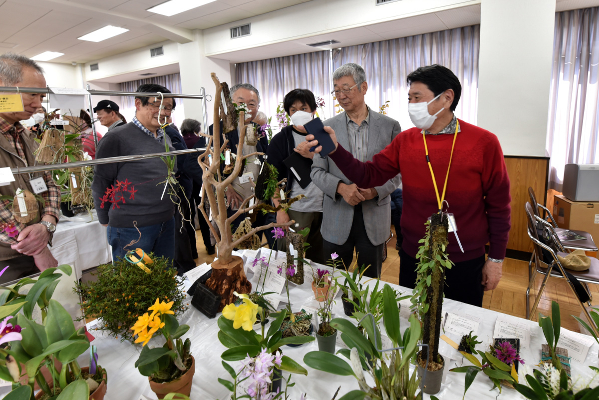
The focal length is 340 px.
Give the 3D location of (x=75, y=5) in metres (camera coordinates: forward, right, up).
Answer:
(4.53, -3.01, 2.60)

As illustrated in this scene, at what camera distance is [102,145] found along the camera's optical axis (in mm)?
1763

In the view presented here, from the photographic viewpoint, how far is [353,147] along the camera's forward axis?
1886 mm

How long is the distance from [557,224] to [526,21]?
2.11 meters

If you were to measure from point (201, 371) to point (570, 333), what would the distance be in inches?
45.3

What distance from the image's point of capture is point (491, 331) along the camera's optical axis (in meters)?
1.16

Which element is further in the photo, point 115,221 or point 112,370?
point 115,221

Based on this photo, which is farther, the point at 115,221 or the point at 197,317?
the point at 115,221

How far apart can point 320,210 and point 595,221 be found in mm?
2959

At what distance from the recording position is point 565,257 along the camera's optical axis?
7.48 feet

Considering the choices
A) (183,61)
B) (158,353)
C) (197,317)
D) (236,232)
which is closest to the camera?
(158,353)

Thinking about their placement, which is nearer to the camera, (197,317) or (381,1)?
(197,317)

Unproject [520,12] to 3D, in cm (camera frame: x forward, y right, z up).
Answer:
(330, 216, 183)

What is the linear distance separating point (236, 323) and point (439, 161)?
1.10 meters

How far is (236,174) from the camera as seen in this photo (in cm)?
127

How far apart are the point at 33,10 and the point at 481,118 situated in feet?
19.6

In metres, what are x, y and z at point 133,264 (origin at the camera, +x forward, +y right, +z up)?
(1.13, -0.56, -0.21)

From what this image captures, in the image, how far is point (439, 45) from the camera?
492 centimetres

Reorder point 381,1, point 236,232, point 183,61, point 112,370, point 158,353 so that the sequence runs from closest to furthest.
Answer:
point 158,353
point 112,370
point 236,232
point 381,1
point 183,61

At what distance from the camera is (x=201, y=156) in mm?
1292

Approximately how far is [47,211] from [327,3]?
4.30 m

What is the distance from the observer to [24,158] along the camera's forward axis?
5.07 ft

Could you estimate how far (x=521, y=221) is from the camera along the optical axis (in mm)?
3533
